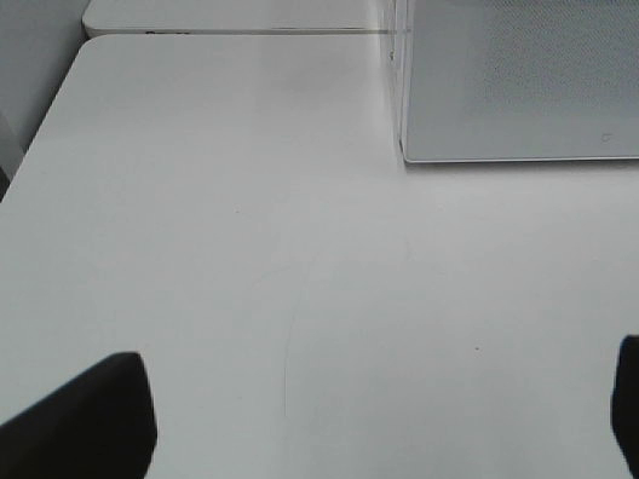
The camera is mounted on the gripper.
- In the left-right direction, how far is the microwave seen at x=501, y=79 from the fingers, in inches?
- 3.8 in right
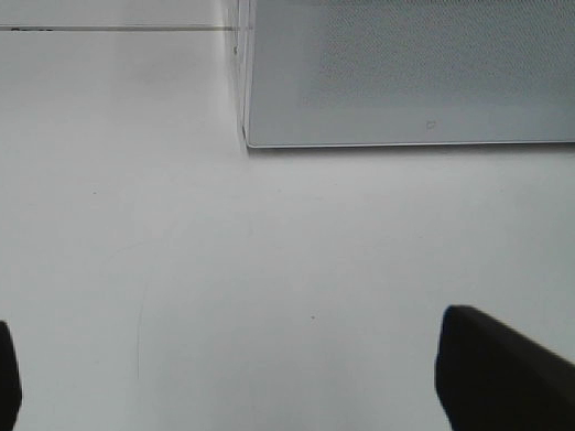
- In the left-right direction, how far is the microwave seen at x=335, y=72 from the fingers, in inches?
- 3.6 in right
